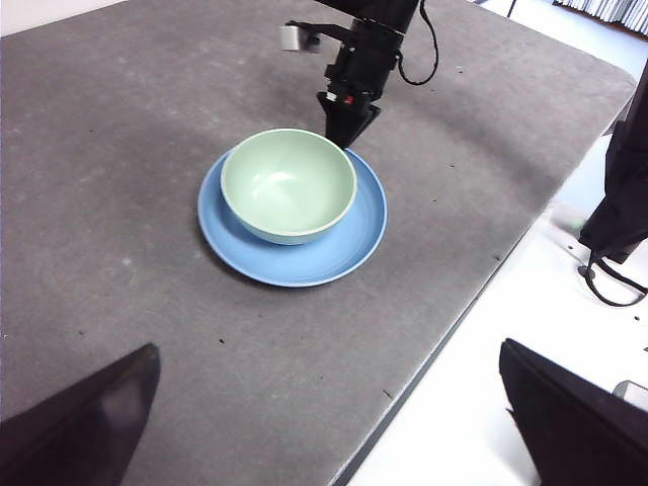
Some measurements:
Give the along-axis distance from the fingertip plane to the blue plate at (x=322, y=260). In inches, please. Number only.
13.8
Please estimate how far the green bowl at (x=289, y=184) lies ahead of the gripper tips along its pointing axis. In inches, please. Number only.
17.1
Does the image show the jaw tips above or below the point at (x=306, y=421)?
above
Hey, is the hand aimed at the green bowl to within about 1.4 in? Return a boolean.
false
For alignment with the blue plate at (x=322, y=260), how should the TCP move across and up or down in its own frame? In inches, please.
left 0.4, down 4.7
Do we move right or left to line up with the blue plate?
left
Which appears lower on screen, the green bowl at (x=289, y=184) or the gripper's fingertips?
the gripper's fingertips
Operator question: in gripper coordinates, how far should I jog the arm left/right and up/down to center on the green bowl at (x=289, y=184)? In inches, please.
left 2.1, down 2.2
